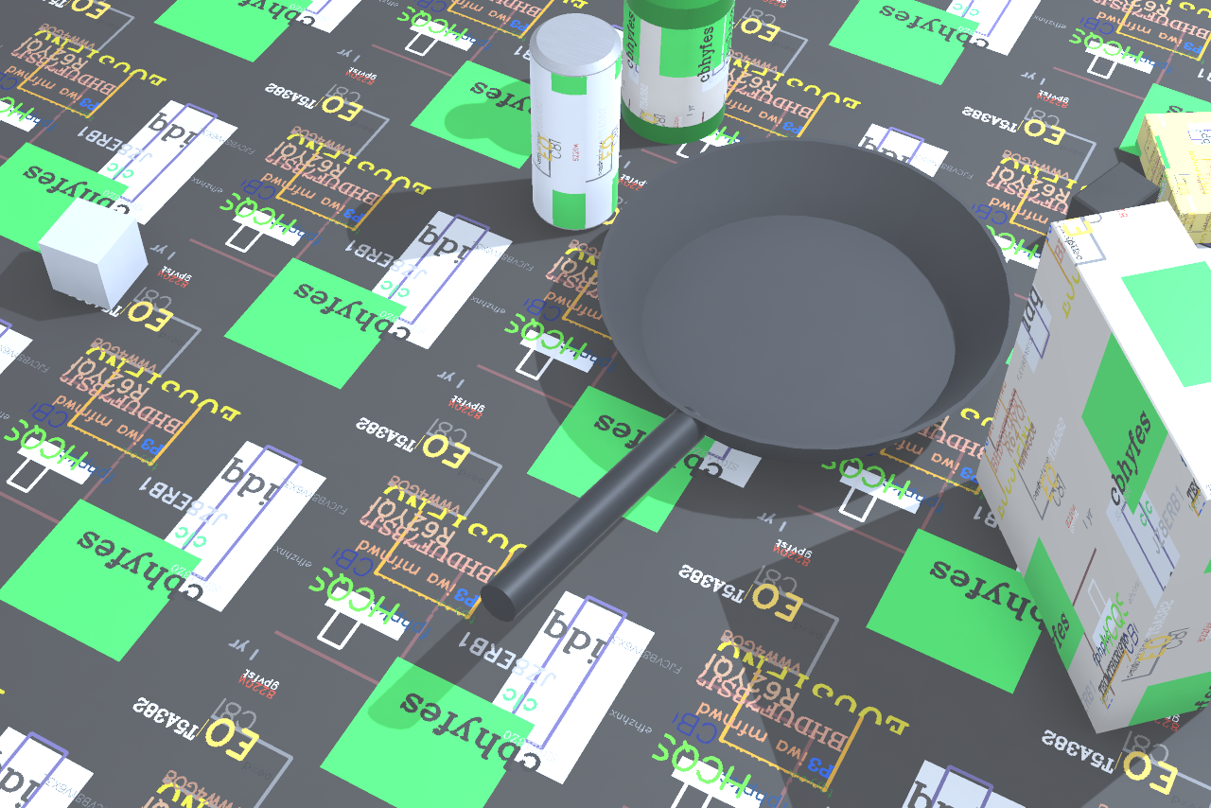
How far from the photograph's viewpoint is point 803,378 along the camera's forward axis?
1070mm

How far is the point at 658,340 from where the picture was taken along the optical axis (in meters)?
1.087

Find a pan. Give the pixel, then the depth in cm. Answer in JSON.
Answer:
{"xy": [783, 319], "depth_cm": 109.8}

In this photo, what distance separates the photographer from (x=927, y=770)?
92.1cm

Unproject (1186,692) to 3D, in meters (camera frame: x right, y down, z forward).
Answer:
(0.291, 0.144, 0.923)

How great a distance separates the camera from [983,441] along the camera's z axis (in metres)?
1.049

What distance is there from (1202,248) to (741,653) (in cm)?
41.8

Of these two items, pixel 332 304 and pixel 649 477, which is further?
pixel 332 304

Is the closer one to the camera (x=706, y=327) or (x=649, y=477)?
(x=649, y=477)

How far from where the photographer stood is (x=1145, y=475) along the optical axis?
82.5cm

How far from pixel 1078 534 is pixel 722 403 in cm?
23.2

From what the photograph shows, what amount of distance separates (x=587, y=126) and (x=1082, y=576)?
0.383 metres

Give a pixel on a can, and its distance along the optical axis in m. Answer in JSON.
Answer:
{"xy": [575, 120], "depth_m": 1.068}

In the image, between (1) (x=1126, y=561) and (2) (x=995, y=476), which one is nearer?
(1) (x=1126, y=561)

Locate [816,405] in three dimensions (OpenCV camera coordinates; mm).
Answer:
(121, 1, 1058)

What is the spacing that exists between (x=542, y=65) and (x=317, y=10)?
288 mm

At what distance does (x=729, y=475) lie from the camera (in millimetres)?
1032

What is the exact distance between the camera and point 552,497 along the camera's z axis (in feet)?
3.349

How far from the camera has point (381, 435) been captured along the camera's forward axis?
1.045m
